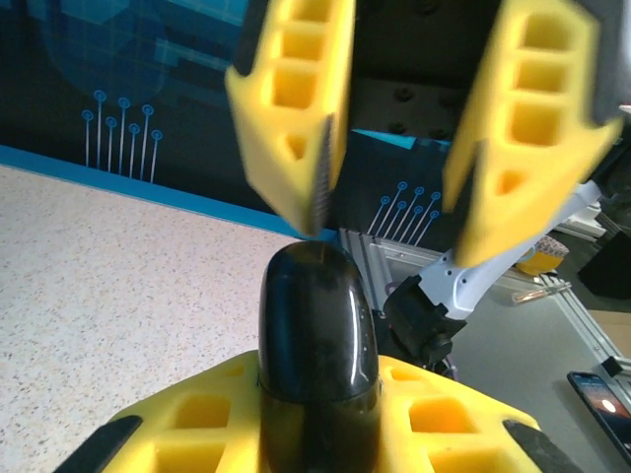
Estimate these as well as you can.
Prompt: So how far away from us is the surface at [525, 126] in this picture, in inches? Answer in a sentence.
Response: Along the camera's viewing axis, the surface at [525, 126] is 3.3 in out.

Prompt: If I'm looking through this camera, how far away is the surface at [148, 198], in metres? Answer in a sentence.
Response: The distance between the lens and the surface at [148, 198] is 0.660 m.

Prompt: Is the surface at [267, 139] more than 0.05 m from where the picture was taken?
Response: Yes

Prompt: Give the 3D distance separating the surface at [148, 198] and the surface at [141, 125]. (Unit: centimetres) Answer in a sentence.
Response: As the crow flies, the surface at [148, 198] to the surface at [141, 125] is 12.2 cm.

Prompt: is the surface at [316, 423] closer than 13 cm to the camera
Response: Yes

